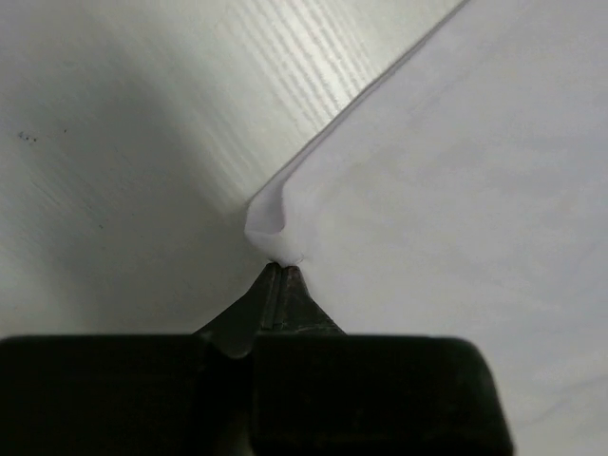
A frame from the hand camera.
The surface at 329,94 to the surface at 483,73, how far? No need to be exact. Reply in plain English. My estimate is 63 millimeters.
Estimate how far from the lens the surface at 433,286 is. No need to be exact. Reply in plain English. Close to 185 millimeters.
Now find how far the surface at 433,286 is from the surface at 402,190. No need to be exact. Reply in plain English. About 56 millimeters apart.
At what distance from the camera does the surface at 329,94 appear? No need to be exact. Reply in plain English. About 139 millimeters from the camera.
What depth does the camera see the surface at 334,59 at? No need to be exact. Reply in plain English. The depth is 134 millimeters.
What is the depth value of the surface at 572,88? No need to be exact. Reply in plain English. Maybe 156 millimeters.
